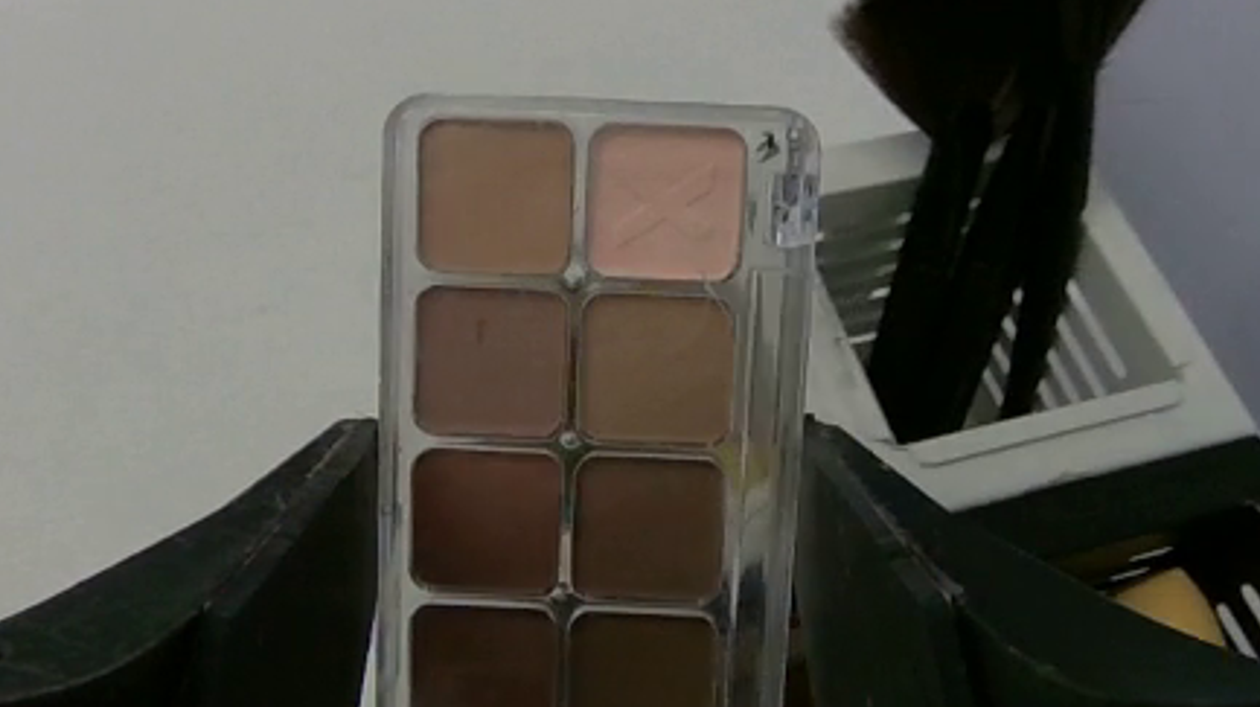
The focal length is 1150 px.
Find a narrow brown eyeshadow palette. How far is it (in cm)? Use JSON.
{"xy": [571, 466], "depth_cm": 13.4}
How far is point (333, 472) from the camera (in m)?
0.12
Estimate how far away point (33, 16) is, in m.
0.53
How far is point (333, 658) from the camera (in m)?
0.12
